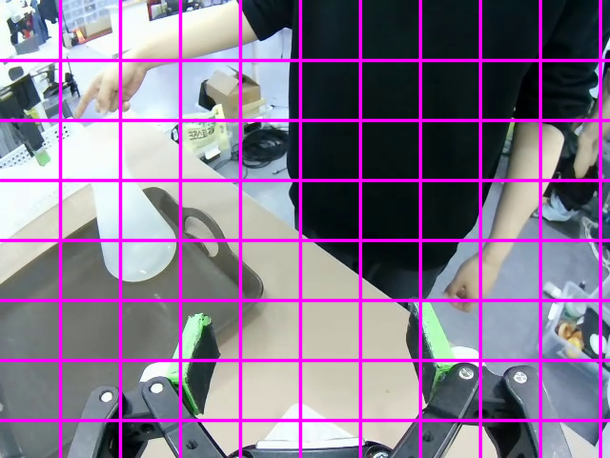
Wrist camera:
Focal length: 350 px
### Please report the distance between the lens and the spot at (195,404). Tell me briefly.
10.6 cm.

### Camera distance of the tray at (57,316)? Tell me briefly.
Maybe 36.9 cm.

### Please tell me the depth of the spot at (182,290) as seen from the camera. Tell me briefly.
Close to 40.7 cm.

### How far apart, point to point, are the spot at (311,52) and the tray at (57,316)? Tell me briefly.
Roughly 47.7 cm.

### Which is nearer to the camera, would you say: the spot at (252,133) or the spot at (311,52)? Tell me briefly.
The nearer one is the spot at (311,52).

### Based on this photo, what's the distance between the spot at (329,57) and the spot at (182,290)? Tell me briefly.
Around 33.6 cm.

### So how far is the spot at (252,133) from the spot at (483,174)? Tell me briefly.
They're about 197.0 cm apart.

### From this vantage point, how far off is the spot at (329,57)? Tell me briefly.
Around 37.9 cm.

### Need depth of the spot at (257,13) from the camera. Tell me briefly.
Around 42.6 cm.

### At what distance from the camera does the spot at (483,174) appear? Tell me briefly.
Depth: 39.8 cm.

